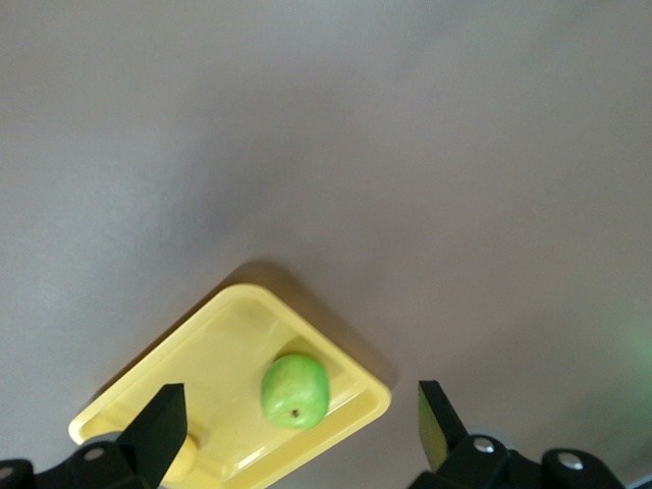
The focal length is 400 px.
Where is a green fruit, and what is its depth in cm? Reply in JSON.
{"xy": [295, 391], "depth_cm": 42.2}
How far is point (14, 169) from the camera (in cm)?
35.7
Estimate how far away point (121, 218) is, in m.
0.386
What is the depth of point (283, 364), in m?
0.448
